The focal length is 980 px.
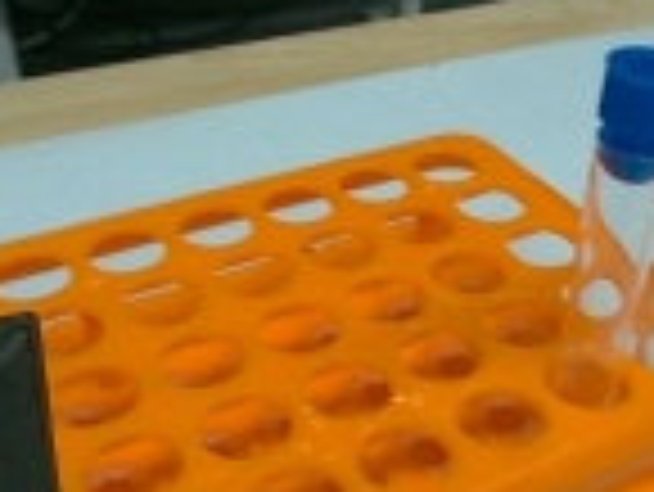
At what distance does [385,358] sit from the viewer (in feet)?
0.674

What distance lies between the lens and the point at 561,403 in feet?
0.633

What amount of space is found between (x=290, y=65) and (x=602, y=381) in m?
0.325

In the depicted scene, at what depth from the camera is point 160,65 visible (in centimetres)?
48.7

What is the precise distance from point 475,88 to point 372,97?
1.86 inches

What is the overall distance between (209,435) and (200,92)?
293mm

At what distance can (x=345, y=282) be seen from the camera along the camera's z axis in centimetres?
22.8

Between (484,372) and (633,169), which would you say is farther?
(484,372)

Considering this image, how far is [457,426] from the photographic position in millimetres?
189

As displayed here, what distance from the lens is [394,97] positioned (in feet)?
1.373

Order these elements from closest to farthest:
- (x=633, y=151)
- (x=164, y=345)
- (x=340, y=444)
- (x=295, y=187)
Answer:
1. (x=633, y=151)
2. (x=340, y=444)
3. (x=164, y=345)
4. (x=295, y=187)

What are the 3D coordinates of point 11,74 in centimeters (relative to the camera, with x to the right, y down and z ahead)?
(-51.6, -28.0, 171.1)

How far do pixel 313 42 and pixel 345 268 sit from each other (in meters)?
0.297

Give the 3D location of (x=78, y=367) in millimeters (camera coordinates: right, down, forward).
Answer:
(-50, 25, 206)

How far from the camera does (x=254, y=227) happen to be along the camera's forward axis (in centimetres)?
24.9

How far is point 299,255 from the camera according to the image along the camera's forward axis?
0.237m

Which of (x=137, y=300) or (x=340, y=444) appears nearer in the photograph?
(x=340, y=444)

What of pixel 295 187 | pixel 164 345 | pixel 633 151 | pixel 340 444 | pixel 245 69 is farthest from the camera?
pixel 245 69

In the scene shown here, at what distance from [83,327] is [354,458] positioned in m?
0.074

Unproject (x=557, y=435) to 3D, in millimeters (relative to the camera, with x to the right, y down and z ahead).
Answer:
(45, 37, 186)

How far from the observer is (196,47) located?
6.463ft

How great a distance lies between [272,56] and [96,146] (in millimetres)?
144

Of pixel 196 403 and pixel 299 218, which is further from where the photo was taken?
pixel 299 218
